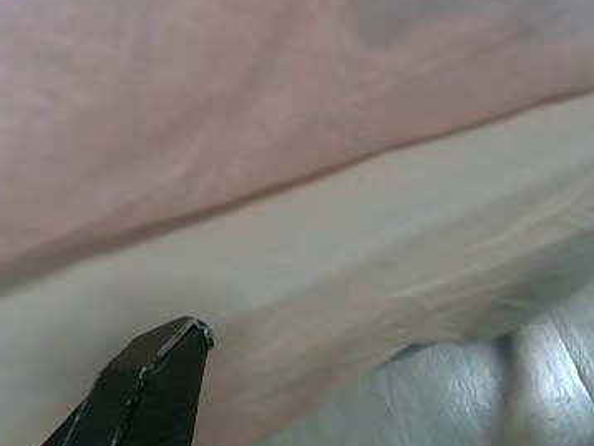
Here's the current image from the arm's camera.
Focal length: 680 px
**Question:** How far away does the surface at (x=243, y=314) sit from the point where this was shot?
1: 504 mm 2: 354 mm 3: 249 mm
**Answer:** 3

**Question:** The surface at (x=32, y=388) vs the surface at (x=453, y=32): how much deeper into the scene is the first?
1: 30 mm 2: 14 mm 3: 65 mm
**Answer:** 3

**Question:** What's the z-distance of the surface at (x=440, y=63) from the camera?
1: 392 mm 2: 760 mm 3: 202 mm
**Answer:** 3

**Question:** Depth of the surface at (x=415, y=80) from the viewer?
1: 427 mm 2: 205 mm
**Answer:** 2

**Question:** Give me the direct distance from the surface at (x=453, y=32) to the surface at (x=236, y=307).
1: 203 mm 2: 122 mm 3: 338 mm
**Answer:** 2

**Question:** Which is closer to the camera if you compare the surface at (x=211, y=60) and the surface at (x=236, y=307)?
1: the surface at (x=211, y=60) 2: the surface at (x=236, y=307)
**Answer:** 1

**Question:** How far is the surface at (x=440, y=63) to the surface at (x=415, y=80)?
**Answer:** 9 mm

